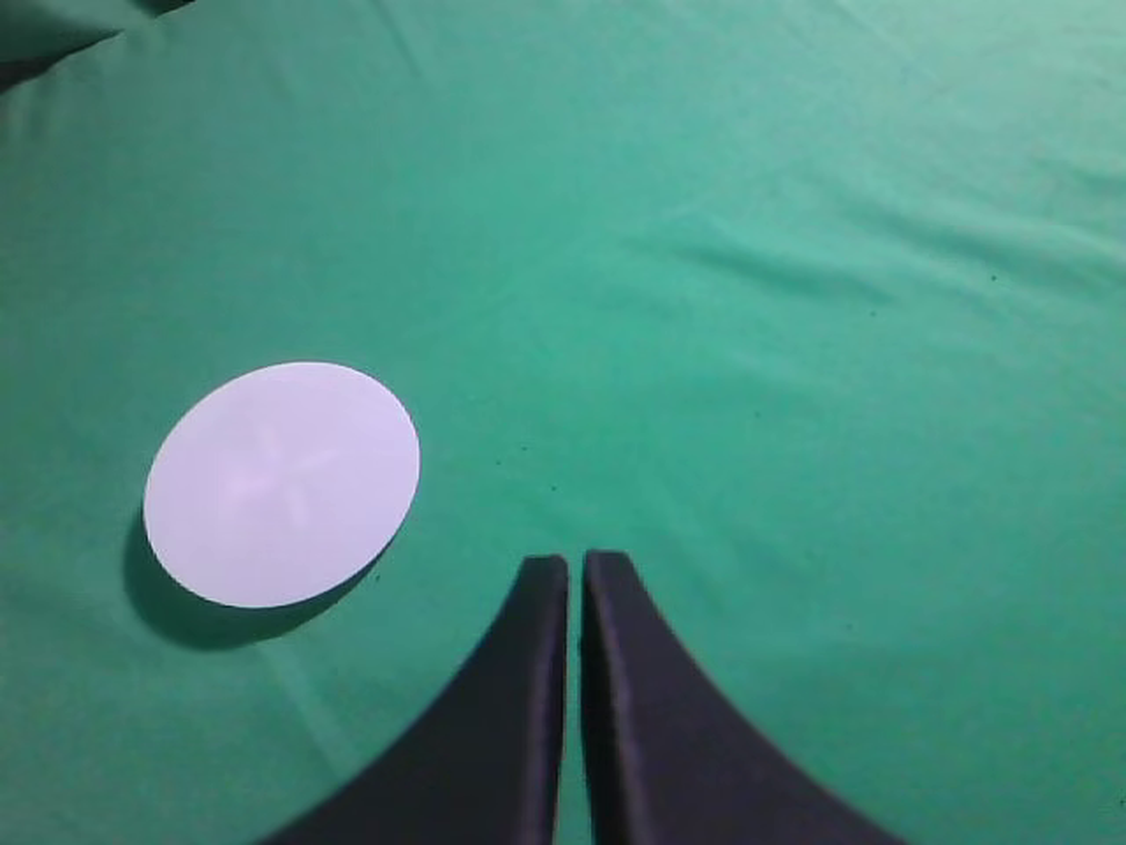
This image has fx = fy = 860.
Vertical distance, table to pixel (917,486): 0 mm
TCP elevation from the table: 204 mm
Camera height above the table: 322 mm
